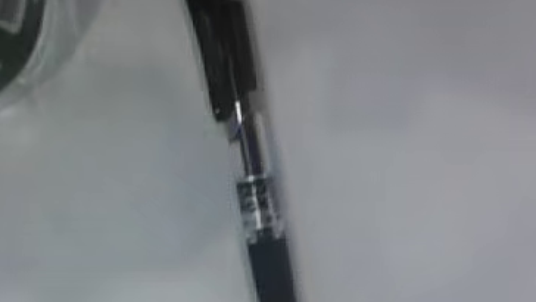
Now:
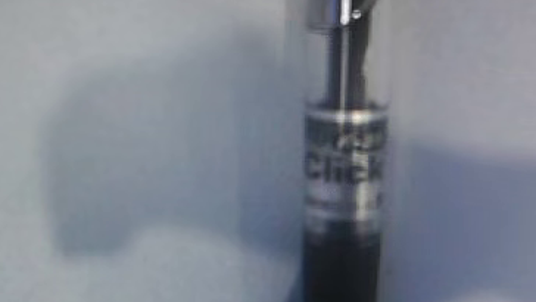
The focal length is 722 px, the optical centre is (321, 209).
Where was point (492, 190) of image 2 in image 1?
[412, 186]
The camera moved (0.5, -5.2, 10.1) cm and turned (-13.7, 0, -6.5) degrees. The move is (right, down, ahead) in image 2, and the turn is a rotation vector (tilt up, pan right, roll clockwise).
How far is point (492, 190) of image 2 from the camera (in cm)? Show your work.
In image 1: (412, 186)
Lens distortion: small
Corrected for the turn = (412, 186) rotated by (13.7, 0, 6.5) degrees = (427, 20)
Disparity in y = 20 - 190 = -170 px
Pixels from centre = 20 - 209 = -189 px
Depth = (focal length * move down - pixels from centre * move ahead) / disparity = (722 * (-5.2) - (-189) * 10.1) / (-170) = (-3754.4 - (-1908.9)) / (-170) = -1845.5 / (-170) = 10.9 cm
